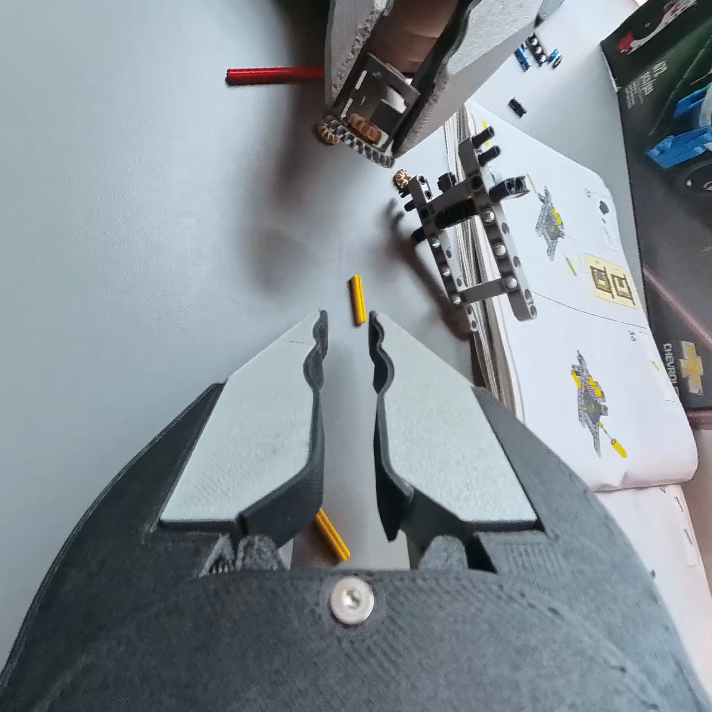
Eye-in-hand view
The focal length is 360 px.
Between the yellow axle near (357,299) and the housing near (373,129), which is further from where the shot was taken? Comparing how far the housing near (373,129) and the yellow axle near (357,299) are from the camera, the farther is the yellow axle.
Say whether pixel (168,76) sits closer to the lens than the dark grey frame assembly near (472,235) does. Yes
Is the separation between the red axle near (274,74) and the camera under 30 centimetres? Yes
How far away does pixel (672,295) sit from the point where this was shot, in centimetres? Pixel (672,295) has a depth from the camera of 31.1 centimetres.
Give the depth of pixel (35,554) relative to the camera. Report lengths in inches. Pixel (35,554) has a depth from the camera of 3.9 inches.
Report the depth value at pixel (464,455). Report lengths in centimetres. In camera coordinates, pixel (464,455) has a depth of 7.7 centimetres.
